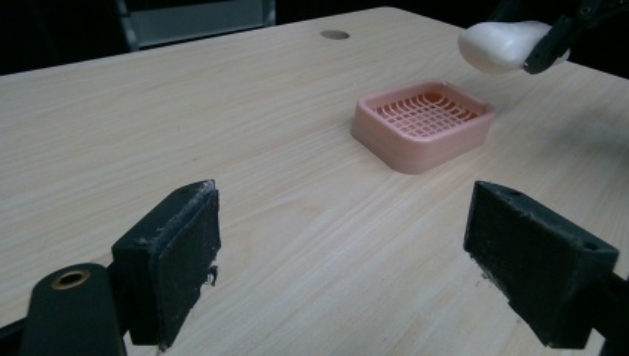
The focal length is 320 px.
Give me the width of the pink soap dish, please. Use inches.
5.0 inches
